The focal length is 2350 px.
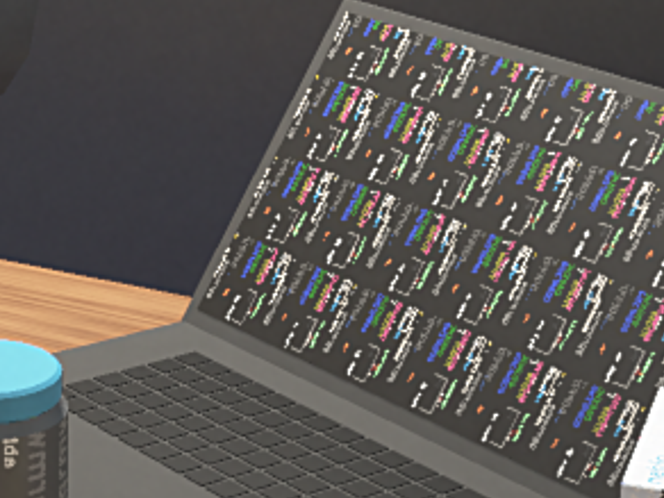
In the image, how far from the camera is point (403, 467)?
4.034 feet

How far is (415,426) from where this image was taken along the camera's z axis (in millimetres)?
1276

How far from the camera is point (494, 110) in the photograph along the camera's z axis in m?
1.326

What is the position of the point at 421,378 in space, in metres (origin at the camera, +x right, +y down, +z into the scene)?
(0.049, 0.070, 1.285)

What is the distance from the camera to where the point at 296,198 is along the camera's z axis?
139.7cm

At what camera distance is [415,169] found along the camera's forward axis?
1347 mm

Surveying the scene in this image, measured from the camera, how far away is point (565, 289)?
1247mm

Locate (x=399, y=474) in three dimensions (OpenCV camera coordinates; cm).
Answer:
(3.5, 11.6, 122.3)

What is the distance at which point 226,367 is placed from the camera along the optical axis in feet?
4.427

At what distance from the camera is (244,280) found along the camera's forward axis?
4.590 ft

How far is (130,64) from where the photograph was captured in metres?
1.742
